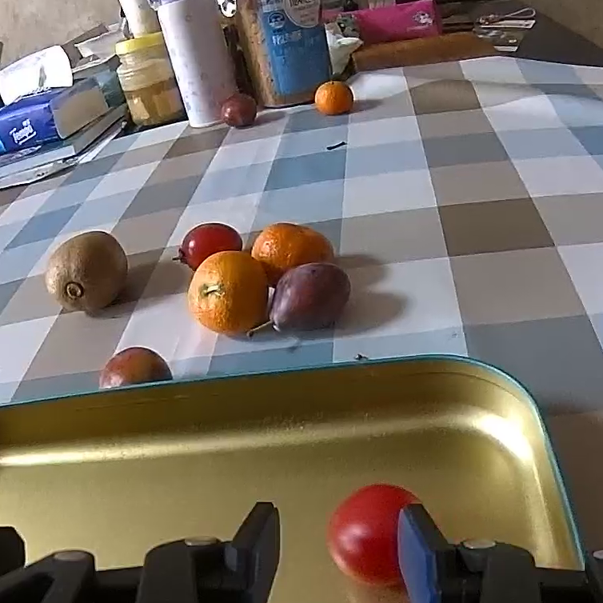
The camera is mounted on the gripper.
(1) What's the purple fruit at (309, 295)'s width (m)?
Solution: Roughly 0.038 meters
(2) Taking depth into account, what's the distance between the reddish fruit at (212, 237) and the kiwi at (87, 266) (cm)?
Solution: Roughly 7.8 centimeters
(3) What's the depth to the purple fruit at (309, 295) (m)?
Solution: Roughly 0.282 meters
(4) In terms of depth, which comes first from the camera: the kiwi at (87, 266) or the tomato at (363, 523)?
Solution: The tomato
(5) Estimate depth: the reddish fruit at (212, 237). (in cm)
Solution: Roughly 34.7 centimeters
